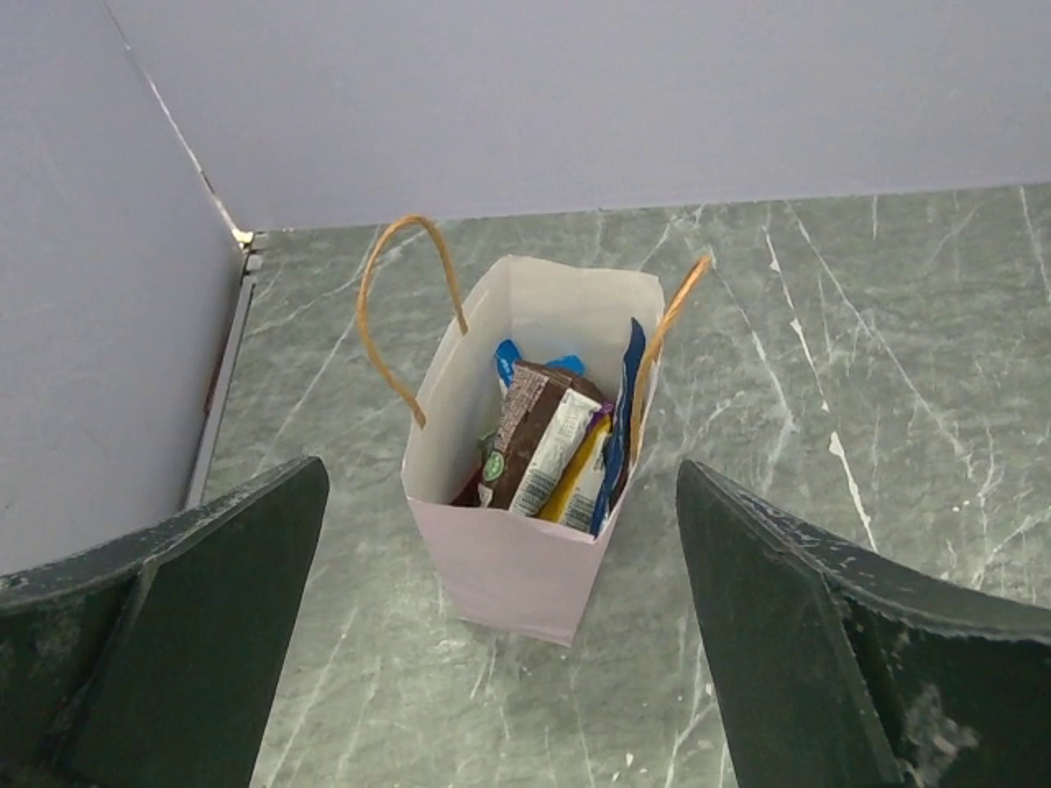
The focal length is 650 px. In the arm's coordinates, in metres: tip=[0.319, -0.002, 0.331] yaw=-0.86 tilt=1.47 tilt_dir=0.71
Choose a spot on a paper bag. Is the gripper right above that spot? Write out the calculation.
Paper bag: at (516, 573)
Going straight down, the gripper lands at: (544, 707)
Gap right in the picture ≈ -0.012 m
Gap up in the picture ≈ 0.041 m
Picture right, in the arm's axes = (cos(yaw), sin(yaw)) = (cos(-0.86), sin(-0.86)) = (0.652, -0.758)
Picture up, in the arm's axes = (-sin(yaw), cos(yaw)) = (0.758, 0.652)
Move = gap right × picture right + gap up × picture up = -0.012 × (0.652, -0.758) + 0.041 × (0.758, 0.652) = (0.023, 0.036) m
Goal = tip + move = (0.319, -0.002) + (0.023, 0.036) = (0.342, 0.034) m
Length of the move = √(0.023² + 0.036²) = 0.043 m
Lined up (within 0.02 m)? 0.043 ≥ 0.02, so no
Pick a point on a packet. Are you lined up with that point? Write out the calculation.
Packet: at (549, 409)
Going straight down, the gripper lands at: (544, 707)
Gap right in the picture ≈ 0.005 m
Gap up in the picture ≈ 0.127 m
Picture right, in the arm's axes = (cos(yaw), sin(yaw)) = (cos(-0.86), sin(-0.86)) = (0.652, -0.758)
Picture up, in the arm's axes = (-sin(yaw), cos(yaw)) = (0.758, 0.652)
Move = gap right × picture right + gap up × picture up = 0.005 × (0.652, -0.758) + 0.127 × (0.758, 0.652) = (0.100, 0.079) m
Goal = tip + move = (0.319, -0.002) + (0.100, 0.079) = (0.419, 0.077) m
Length of the move = √(0.100² + 0.079²) = 0.127 m
Lined up (within 0.02 m)? 0.127 ≥ 0.02, so no
